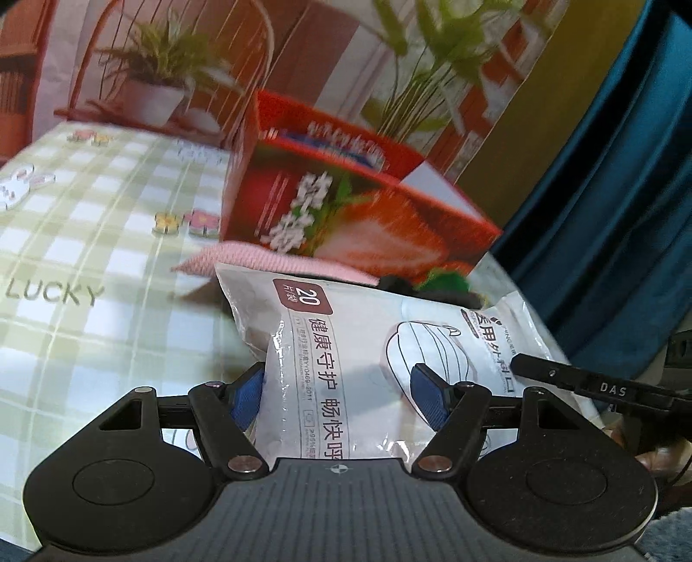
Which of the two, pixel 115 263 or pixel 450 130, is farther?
pixel 450 130

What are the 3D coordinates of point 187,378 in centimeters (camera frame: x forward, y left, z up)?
(19.6, 10.4, -5.9)

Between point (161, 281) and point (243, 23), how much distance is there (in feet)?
1.688

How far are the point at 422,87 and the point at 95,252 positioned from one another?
2.104 feet

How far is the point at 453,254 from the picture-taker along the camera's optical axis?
1.193 feet

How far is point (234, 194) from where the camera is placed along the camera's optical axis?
0.269m

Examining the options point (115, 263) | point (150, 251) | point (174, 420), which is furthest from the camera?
point (150, 251)

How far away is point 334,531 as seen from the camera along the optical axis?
0.043 meters

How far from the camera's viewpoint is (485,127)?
0.631 meters

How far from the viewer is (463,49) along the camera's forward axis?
49.6 cm

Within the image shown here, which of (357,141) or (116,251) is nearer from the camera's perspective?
(116,251)

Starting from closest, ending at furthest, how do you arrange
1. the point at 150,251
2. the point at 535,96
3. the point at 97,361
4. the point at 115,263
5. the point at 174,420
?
the point at 174,420, the point at 97,361, the point at 115,263, the point at 150,251, the point at 535,96

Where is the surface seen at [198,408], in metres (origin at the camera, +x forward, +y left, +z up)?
(0.080, 0.040, -0.033)

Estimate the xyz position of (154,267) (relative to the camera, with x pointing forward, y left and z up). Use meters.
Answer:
(0.247, 0.162, 0.021)

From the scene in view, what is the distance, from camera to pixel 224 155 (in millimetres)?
467

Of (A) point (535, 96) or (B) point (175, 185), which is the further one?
(A) point (535, 96)

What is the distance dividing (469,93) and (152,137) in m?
0.637

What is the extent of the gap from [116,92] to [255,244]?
54.1cm

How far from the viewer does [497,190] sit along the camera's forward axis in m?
0.777

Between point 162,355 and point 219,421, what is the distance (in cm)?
15.4

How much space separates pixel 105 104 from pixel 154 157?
0.312 meters

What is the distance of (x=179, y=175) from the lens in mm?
367

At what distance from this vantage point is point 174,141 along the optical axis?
43.6 cm
